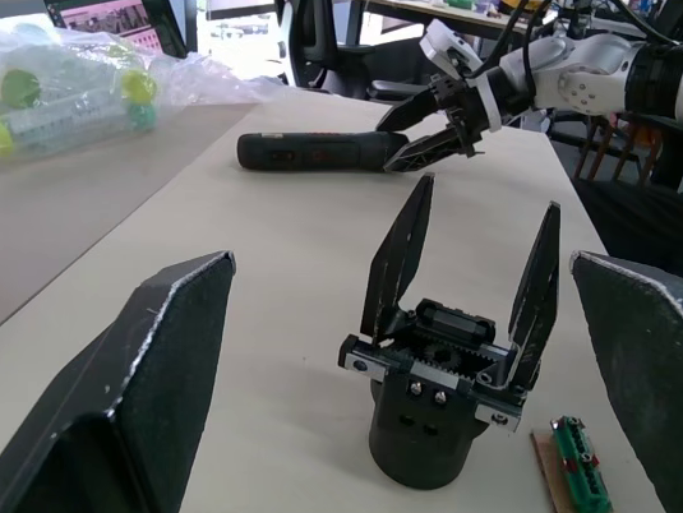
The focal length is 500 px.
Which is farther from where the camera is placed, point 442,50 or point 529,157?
point 529,157

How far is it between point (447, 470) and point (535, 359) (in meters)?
0.069

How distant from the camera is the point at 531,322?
18.0cm

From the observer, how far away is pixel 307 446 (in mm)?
243

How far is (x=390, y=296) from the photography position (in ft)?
0.648

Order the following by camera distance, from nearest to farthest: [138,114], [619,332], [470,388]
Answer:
[619,332]
[470,388]
[138,114]

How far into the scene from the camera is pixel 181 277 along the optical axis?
0.082 meters

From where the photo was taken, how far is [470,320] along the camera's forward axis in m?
0.229

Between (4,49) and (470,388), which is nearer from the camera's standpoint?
(470,388)

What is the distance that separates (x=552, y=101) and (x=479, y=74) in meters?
0.070

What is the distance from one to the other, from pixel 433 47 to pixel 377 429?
0.358 metres

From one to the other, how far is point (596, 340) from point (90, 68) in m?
0.525

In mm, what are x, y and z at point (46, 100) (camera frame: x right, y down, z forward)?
(-261, -139, 449)

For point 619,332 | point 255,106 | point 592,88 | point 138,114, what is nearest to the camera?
point 619,332

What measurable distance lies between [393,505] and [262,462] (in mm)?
62

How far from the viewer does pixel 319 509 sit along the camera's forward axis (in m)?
0.218

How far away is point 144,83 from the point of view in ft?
1.698

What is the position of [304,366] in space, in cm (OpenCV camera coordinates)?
(-2.1, 6.1, 28.4)

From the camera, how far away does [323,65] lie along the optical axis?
146.0cm

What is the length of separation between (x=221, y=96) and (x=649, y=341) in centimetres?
63.6

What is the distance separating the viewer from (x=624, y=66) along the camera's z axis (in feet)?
1.282

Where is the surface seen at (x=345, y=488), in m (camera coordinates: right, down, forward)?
(0.002, 0.103, 0.227)

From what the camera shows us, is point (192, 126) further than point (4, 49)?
Yes
